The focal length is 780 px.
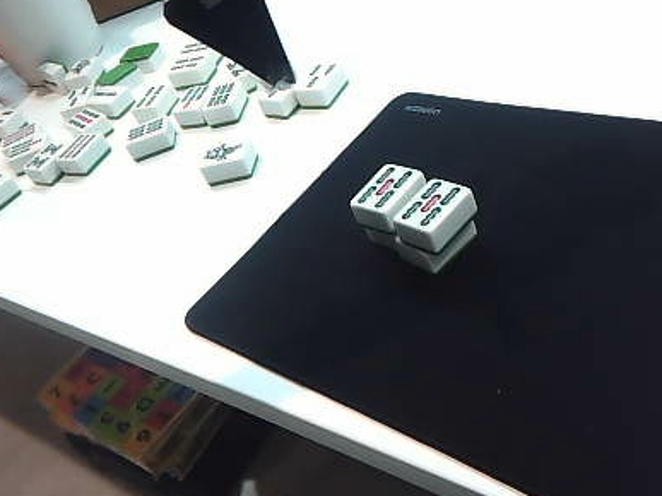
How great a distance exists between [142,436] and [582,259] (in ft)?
3.18

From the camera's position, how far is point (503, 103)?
0.62m

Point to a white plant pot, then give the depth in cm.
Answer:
[47, 11], 92.0 cm

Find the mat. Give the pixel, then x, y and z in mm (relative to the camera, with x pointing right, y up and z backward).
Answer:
(591, 337), at (142, -49, -425)

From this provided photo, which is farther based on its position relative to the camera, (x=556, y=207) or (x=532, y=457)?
(x=556, y=207)

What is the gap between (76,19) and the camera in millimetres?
956

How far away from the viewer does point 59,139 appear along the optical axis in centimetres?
85.1

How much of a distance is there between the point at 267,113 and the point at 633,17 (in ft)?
1.09

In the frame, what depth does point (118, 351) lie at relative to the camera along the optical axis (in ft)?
1.93

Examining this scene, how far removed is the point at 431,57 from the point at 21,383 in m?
1.42

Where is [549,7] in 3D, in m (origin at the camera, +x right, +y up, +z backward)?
(0.199, 0.219, -0.702)

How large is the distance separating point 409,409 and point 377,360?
0.04 m

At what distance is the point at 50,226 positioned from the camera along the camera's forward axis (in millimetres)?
736

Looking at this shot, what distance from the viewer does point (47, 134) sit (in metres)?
0.86

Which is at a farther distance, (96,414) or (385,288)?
(96,414)

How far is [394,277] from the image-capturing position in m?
0.52

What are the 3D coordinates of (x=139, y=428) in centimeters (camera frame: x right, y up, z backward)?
(-31.3, -29.4, -128.5)

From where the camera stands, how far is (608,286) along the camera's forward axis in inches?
17.55

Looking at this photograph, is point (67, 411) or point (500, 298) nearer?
point (500, 298)
